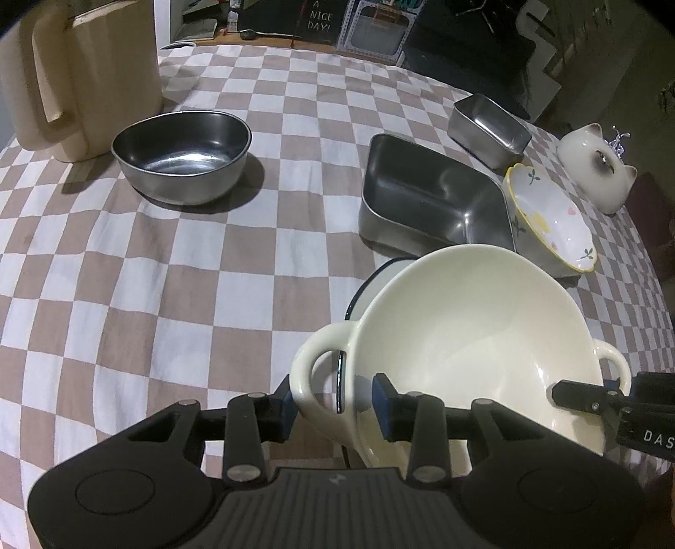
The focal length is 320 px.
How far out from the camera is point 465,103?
336 mm

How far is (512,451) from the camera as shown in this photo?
0.060 meters

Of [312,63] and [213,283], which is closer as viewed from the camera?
[213,283]

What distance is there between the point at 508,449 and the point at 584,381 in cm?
16.8

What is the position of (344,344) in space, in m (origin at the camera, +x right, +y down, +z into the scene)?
(0.003, 0.017, 0.144)

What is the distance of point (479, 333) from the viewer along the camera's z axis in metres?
0.193

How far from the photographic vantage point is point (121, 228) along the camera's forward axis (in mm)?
192

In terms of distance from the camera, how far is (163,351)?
0.171 meters

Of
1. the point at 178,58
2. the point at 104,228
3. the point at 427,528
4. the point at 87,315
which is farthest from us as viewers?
the point at 178,58

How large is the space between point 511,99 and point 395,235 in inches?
77.80

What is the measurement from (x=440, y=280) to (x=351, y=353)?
70 millimetres

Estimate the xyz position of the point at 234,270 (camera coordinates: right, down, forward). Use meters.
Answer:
(-0.070, -0.026, 0.205)

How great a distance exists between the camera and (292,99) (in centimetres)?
30.0

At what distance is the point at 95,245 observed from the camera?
0.181m

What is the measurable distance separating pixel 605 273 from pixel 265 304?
46.4 cm

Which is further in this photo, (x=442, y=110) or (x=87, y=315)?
(x=442, y=110)

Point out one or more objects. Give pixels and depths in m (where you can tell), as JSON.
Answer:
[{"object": "blue-rimmed plate", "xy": [380, 275]}, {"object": "beige jug", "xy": [85, 76]}, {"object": "cream bowl", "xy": [473, 330], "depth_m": 0.192}]

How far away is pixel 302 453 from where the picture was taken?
170 millimetres
